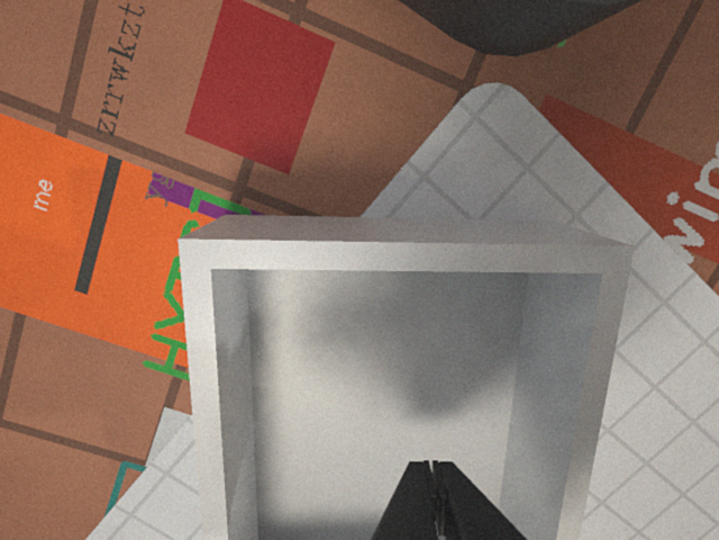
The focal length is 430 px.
[request] Distance of the tray near 394,367 from the lens?
[reply] Approximately 5.7 inches
[request] Let me know the depth of the spot at pixel 613,210.
[reply] Approximately 5.4 inches
[request] Report the depth value at the spot at pixel 701,169.
[reply] Approximately 5.4 inches
